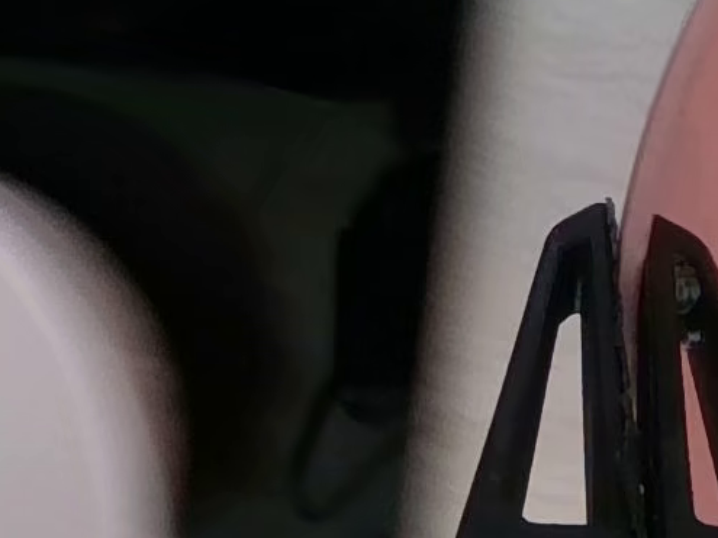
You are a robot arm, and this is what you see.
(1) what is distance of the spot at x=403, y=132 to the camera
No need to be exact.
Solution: Roughly 18cm from the viewpoint.
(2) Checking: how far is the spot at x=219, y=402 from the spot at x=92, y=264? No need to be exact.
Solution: Close to 4cm.
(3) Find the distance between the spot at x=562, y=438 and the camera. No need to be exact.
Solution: 20cm, roughly.
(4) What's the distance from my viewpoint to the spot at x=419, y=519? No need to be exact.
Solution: Depth: 19cm.
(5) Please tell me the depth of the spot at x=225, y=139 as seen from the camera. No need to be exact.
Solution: Close to 19cm.
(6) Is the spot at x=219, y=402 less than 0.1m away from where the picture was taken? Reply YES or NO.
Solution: NO
